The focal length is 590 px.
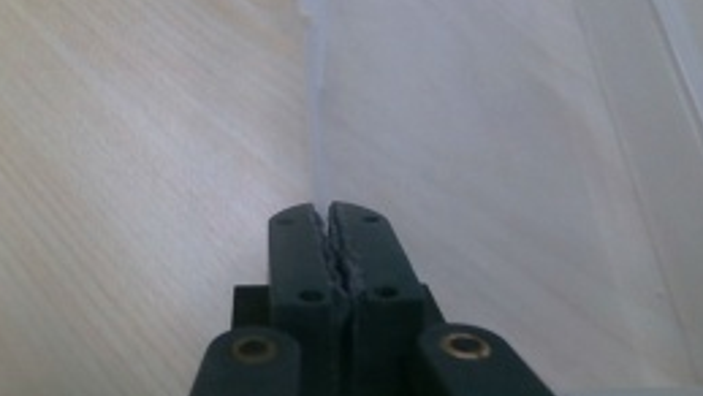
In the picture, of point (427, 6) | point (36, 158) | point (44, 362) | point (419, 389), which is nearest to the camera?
point (419, 389)

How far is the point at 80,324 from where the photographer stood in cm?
11.1

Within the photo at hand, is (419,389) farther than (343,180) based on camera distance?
No

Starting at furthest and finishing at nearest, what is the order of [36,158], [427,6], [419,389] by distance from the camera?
[427,6]
[36,158]
[419,389]

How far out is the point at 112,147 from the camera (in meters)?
0.130

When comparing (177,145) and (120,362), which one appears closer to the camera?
(120,362)

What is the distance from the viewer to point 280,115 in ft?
0.450

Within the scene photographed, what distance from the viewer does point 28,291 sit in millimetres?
113

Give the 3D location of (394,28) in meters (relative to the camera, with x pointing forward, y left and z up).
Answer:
(0.151, -0.010, 0.042)

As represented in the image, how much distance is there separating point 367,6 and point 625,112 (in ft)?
0.215

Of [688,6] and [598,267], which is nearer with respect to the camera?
[598,267]

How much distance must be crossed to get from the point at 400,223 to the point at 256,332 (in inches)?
2.31

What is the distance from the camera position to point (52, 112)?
13.3cm

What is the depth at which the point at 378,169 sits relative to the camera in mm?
132

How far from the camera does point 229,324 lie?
0.113m

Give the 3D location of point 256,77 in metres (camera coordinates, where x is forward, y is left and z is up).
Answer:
(0.141, 0.023, 0.029)

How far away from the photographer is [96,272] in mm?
116

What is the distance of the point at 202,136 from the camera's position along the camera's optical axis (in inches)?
5.22

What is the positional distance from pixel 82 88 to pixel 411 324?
0.103m

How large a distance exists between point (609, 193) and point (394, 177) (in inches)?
1.78

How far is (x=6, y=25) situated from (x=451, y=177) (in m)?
0.119

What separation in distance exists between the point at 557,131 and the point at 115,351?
0.349ft

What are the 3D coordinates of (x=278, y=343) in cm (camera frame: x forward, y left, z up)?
(7.1, 0.9, -1.8)
